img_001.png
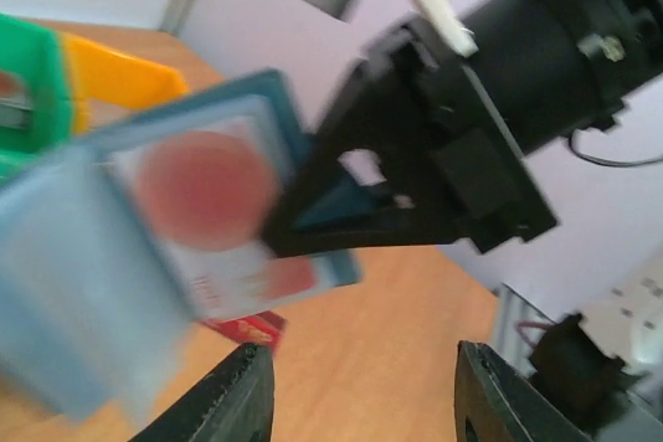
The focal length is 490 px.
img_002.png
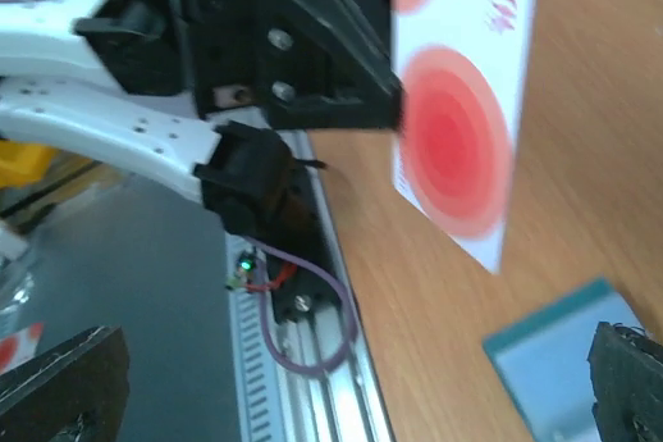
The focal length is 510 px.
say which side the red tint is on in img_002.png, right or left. right
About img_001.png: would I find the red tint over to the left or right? left
